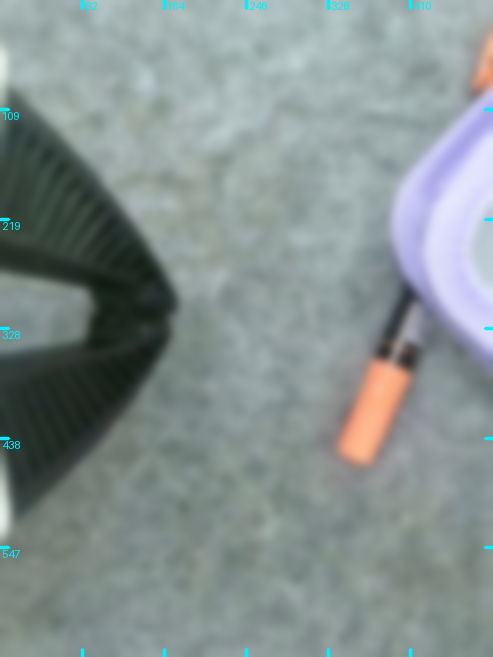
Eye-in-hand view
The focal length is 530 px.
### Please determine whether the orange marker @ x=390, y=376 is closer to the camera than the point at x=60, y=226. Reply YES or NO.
NO

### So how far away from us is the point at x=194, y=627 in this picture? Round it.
About 14 centimeters

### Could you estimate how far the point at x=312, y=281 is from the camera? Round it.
About 15 centimeters

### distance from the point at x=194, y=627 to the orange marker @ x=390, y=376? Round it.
About 9 centimeters

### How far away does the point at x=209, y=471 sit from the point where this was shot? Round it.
About 15 centimeters

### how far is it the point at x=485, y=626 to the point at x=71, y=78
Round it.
About 19 centimeters

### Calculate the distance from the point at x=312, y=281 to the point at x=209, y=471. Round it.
About 6 centimeters

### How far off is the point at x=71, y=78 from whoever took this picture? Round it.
About 15 centimeters

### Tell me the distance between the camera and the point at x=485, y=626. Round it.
About 15 centimeters

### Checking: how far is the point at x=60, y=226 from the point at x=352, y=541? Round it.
About 11 centimeters

